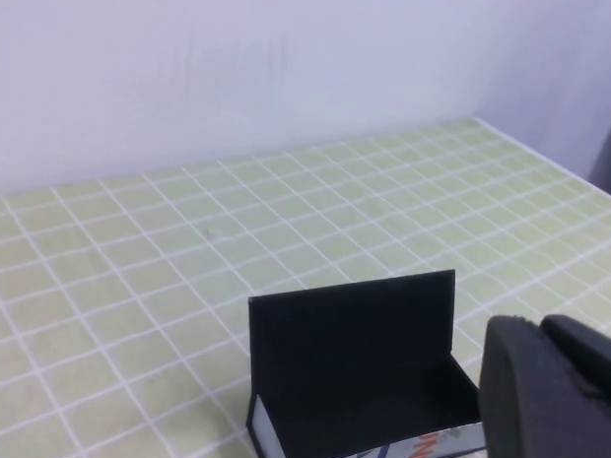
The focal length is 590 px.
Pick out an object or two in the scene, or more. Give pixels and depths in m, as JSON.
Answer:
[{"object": "white wall", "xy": [289, 71], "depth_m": 0.728}]

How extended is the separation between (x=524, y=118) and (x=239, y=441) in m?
0.823

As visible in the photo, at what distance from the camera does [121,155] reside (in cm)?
66.1

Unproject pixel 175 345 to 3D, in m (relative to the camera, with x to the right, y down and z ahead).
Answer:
(-0.106, 0.095, 0.487)

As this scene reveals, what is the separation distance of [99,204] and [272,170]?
209 millimetres

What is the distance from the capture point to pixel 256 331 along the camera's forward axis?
15.11 inches

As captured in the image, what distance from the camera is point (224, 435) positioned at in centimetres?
42.4

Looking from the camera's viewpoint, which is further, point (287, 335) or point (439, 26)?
point (439, 26)

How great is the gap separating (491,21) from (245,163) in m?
0.429

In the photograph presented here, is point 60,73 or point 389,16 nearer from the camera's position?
point 60,73

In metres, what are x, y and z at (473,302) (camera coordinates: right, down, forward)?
(0.162, 0.071, 0.574)

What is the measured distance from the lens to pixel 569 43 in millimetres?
992

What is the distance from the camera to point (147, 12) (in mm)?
579

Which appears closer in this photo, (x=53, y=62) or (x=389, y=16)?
(x=53, y=62)

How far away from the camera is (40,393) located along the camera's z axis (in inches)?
16.91

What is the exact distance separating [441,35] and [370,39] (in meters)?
0.127

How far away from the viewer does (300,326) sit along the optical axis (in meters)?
0.395

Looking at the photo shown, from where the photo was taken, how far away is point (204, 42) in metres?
0.636
